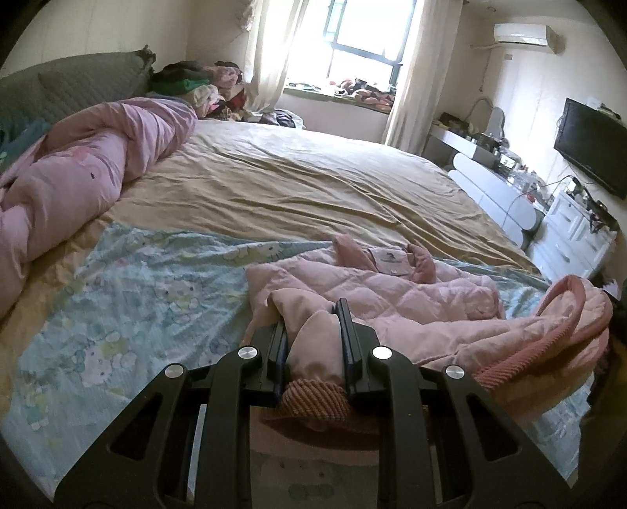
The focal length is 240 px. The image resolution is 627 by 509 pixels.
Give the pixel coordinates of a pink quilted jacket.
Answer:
[412, 292]

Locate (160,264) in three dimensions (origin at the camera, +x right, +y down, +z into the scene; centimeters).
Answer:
(-29.7, 2.8, 40.5)

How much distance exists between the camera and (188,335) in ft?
1.03

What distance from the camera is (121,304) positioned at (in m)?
0.32

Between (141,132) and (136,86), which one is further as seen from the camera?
(136,86)

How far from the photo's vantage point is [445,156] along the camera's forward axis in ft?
7.74

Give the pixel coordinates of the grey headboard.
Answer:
(90,82)

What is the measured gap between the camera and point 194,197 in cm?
59.4

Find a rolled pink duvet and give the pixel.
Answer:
(67,176)

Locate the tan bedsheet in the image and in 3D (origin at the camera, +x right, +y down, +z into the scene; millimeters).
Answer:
(298, 184), at (-45, -208, 750)

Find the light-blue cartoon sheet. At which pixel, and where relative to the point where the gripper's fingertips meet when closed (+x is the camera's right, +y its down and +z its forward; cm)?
(129, 313), offset (-30.5, 7.2, 17.8)

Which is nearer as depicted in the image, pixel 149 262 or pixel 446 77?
pixel 149 262

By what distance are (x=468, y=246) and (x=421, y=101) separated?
2246mm

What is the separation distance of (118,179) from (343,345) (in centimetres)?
73.7

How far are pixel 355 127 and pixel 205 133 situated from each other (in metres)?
1.85

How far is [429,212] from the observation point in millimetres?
781

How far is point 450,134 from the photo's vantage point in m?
2.01

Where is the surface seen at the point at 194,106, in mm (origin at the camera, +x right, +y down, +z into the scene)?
(-804, -975, 1291)

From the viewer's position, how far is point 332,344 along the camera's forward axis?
88 mm

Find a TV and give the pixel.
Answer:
(592, 153)

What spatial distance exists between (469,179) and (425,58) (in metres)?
1.41

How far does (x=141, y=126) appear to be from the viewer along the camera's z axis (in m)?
0.52

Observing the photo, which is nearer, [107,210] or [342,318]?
[342,318]
